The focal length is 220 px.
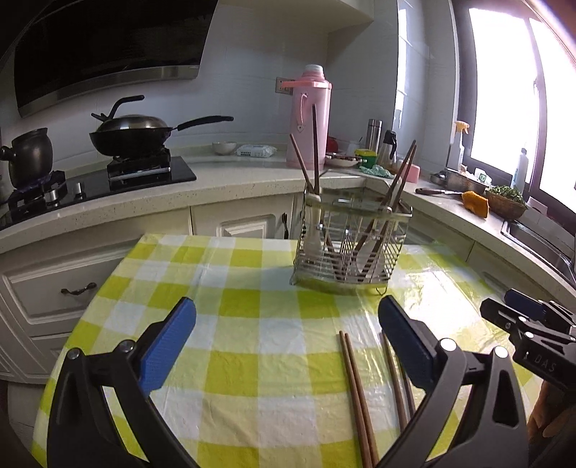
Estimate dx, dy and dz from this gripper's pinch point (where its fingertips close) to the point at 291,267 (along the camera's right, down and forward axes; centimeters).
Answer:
(0.9, 2.0, 26.7)

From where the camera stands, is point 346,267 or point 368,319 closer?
point 368,319

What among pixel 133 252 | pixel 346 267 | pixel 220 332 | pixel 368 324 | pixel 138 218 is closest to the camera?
pixel 220 332

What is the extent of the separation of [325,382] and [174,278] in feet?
0.924

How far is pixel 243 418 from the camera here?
16.0 centimetres

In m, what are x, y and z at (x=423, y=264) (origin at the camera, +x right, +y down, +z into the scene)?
(0.311, 0.064, 0.436)

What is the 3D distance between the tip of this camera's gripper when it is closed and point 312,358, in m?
0.154

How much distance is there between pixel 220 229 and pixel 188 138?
0.628 m

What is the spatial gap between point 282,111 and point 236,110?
261 millimetres

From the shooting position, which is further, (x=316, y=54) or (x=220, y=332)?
(x=316, y=54)

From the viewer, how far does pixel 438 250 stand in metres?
0.503

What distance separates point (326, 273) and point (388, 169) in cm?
70.5

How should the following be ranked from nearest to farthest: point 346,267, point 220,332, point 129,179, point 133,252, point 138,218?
point 220,332
point 346,267
point 133,252
point 138,218
point 129,179

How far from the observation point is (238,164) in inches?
28.58

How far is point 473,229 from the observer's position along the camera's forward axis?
0.437 m

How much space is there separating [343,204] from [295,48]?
118.6cm

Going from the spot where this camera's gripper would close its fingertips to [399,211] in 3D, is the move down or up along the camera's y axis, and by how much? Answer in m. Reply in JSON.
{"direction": "up", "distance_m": 0.075}

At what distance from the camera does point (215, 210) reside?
53.1 cm

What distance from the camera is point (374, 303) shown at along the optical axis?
0.325 metres

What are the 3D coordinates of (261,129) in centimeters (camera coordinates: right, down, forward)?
(-13.2, -56.4, 106.9)

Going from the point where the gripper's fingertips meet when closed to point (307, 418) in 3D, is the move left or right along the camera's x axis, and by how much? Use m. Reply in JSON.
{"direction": "right", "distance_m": 0.021}

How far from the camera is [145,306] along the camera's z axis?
0.269 meters

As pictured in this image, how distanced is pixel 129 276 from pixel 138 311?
9.7 centimetres

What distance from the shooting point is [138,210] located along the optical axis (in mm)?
401

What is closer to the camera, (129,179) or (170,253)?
(170,253)

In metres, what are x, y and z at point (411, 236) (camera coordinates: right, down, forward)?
(0.411, -0.001, 0.655)

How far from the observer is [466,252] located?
482 millimetres
